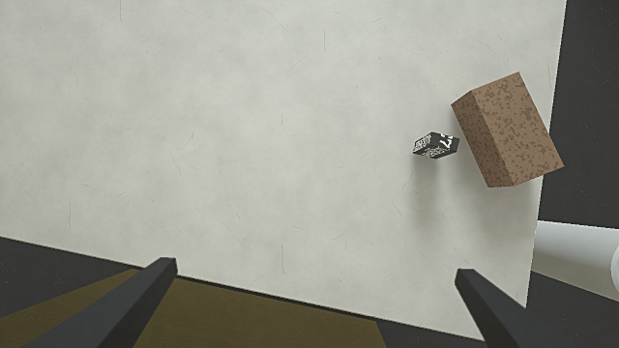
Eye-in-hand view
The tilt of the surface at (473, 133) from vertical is 0°.
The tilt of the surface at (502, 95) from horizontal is 0°.
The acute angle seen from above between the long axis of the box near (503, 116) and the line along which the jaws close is 67°.
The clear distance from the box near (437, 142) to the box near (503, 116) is 3.7 centimeters.
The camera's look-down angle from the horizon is 85°.
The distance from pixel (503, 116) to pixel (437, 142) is 8.2 centimeters.
